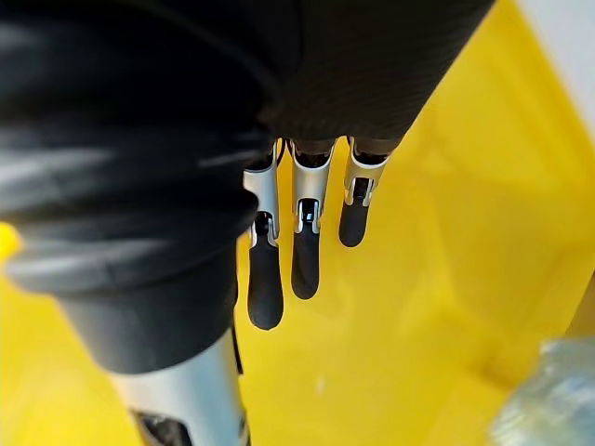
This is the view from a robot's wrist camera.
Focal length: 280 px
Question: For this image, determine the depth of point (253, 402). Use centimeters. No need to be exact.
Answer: 15 cm

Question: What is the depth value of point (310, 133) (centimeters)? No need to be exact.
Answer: 7 cm

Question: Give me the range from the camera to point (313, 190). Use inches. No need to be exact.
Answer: 5 in

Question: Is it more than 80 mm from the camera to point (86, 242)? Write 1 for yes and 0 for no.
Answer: 0

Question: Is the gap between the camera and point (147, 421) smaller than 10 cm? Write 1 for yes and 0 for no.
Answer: 1

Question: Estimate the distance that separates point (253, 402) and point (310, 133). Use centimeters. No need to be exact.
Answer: 14 cm

